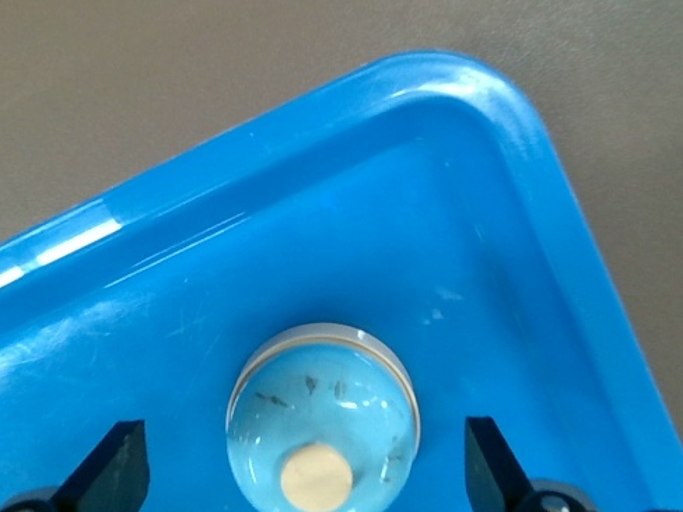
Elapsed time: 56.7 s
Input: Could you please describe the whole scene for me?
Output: A glossy blue tray with rounded corners and a raised rim rests on a plain brownish-grey surface. A round, shiny light blue object with dark marks and a pale beige knob sits on it, and two black gripper fingers reach in from the bottom edge.
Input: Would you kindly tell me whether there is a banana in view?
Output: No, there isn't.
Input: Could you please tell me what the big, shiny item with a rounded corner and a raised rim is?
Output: It is a blue tray.
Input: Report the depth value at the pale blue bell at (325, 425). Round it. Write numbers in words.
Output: Fifteen centimetres.
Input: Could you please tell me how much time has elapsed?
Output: 56.7 seconds.
